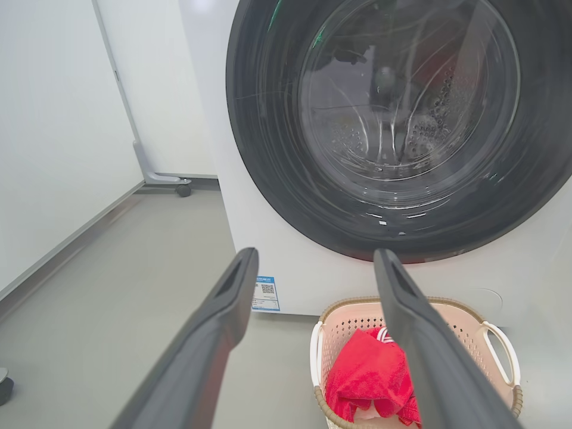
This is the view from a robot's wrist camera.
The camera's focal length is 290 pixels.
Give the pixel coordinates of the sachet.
Not in this picture.

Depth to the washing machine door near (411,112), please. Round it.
0.40 meters.

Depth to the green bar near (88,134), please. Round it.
Not visible.

